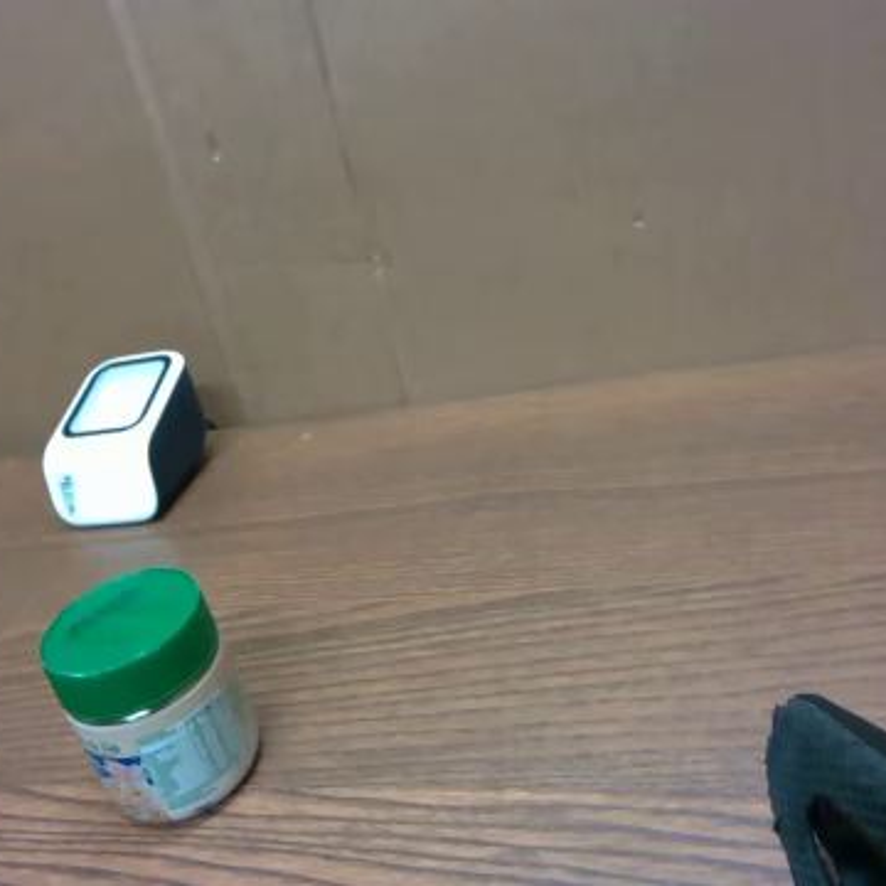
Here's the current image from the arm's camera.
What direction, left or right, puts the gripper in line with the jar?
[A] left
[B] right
A
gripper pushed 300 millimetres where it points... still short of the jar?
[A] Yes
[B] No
B
